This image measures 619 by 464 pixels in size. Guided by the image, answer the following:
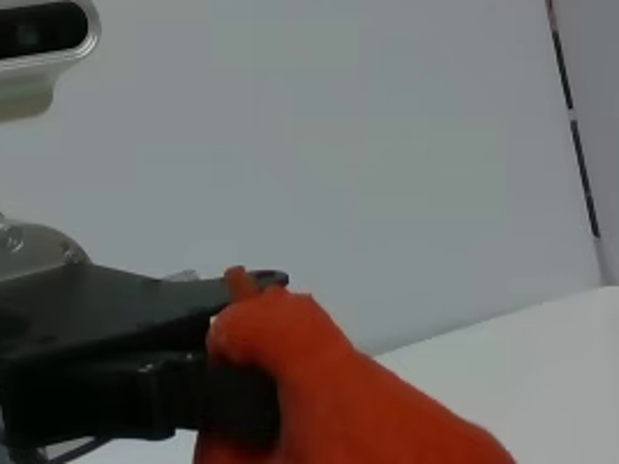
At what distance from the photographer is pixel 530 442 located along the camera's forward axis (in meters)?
0.727

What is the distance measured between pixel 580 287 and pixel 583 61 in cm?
16.0

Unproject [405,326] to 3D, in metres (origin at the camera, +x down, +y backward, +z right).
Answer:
(0.065, -0.958, 0.065)

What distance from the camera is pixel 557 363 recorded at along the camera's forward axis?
2.761 ft

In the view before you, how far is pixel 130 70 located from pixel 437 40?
0.207 m

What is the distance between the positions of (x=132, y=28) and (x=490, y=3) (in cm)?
24.1

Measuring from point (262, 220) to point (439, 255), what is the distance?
0.418 ft

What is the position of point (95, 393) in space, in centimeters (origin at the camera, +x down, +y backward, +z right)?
(4.1, -35.0, -5.4)

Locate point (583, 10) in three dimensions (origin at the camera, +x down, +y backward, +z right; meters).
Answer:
(-0.144, -0.921, 0.176)

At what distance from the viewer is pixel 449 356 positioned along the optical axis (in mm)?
906

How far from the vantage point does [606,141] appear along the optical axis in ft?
3.086

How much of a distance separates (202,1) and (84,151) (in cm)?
12.2

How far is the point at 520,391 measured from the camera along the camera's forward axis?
0.809 metres

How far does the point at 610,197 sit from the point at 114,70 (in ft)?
1.123

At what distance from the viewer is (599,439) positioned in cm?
71.1

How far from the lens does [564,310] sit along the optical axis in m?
0.949

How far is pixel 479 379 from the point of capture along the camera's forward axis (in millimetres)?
844

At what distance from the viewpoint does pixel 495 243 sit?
96.8 centimetres
